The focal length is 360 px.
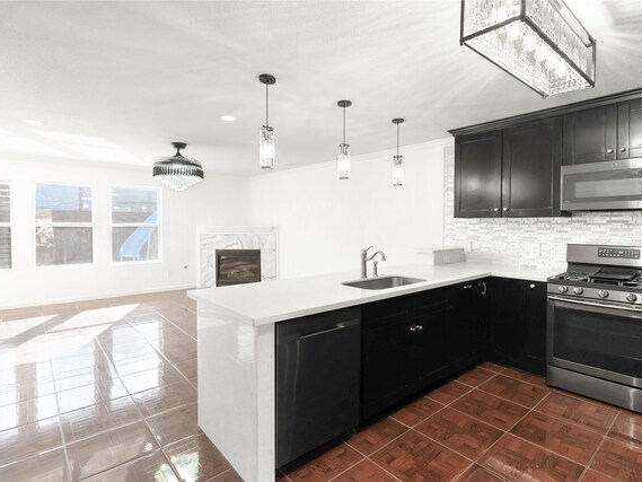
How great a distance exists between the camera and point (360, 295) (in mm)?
2187

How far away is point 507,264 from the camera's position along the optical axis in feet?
12.2

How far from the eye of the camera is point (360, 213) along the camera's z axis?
5393 millimetres

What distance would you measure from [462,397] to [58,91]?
12.6 ft

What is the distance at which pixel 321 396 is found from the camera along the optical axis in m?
1.97

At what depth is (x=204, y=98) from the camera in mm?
2971

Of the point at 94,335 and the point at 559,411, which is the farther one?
the point at 94,335

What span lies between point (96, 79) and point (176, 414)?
94.8 inches

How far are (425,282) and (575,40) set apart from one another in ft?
5.37

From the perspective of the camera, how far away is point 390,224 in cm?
493

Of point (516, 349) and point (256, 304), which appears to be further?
point (516, 349)

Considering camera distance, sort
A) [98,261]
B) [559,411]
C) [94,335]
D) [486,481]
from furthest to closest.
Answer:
[98,261] → [94,335] → [559,411] → [486,481]

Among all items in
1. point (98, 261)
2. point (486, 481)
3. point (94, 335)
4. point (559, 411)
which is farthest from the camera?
point (98, 261)

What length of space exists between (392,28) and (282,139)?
2.54 meters

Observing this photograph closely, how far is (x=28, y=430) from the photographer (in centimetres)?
237

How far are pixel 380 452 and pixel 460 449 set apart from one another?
1.52 ft

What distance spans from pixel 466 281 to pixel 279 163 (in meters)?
3.83

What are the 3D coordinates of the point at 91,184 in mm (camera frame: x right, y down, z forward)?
(-3819, -944, 6179)

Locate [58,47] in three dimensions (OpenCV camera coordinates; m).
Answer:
(-1.53, -1.12, 2.16)

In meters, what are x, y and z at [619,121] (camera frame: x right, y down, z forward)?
(2.30, -0.92, 2.70)

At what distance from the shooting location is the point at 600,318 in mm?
2547

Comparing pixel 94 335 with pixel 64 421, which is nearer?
pixel 64 421

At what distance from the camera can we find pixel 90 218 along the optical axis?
624 cm
